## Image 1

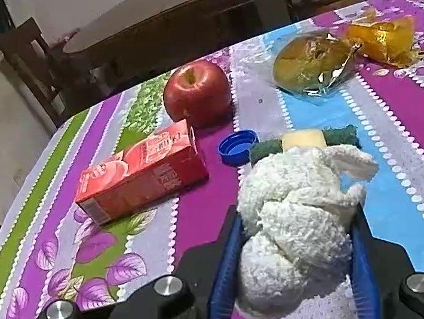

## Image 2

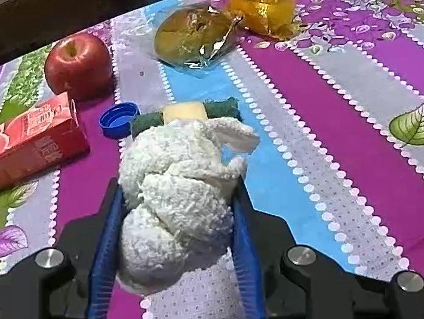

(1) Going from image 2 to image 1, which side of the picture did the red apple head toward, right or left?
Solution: right
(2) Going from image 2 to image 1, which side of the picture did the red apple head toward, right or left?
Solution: right
